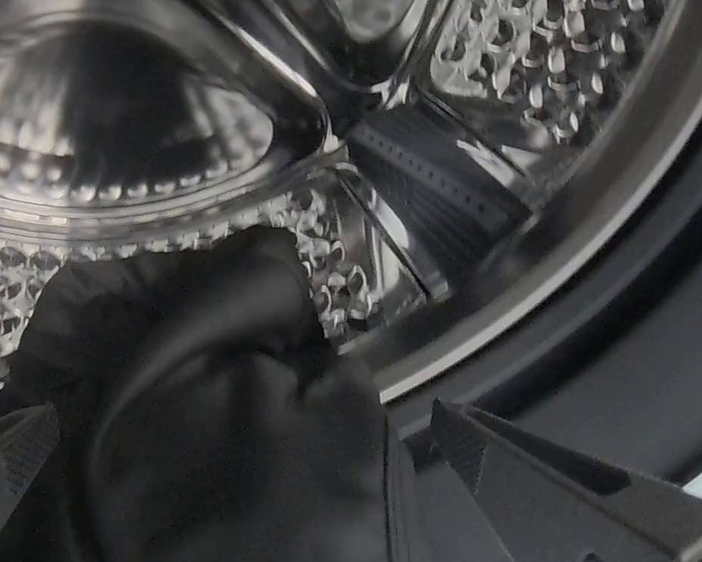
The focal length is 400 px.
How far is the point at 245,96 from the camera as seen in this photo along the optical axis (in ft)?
0.867

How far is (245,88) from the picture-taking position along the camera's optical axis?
25.9 centimetres

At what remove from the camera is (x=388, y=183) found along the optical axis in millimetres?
290

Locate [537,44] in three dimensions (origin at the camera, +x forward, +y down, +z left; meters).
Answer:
(0.226, -0.144, -0.129)

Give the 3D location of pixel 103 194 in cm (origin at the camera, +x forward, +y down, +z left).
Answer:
(25.7, -6.4, 18.7)

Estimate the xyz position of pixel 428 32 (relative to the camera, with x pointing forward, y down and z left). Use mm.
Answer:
(290, -197, -74)

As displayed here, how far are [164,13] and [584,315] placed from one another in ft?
0.844

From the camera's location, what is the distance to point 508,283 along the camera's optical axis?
0.469 feet

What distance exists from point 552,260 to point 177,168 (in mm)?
262

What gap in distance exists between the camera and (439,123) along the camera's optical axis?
28.4cm

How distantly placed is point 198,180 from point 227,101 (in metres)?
0.069

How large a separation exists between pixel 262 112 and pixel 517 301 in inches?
9.25

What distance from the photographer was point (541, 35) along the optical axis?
221 millimetres

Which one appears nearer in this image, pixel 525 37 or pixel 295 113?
pixel 525 37

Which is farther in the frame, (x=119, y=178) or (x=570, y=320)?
(x=119, y=178)

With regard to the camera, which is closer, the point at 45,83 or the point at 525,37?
the point at 45,83

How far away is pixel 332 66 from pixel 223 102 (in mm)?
91

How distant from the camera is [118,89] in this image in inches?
8.29

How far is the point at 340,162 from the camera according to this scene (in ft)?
1.096

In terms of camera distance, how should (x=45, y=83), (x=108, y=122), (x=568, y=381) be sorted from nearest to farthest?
(x=568, y=381) < (x=45, y=83) < (x=108, y=122)

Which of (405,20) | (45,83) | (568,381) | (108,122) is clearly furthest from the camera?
(405,20)

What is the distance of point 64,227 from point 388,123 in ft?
0.870

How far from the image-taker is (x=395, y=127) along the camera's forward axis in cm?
28.5
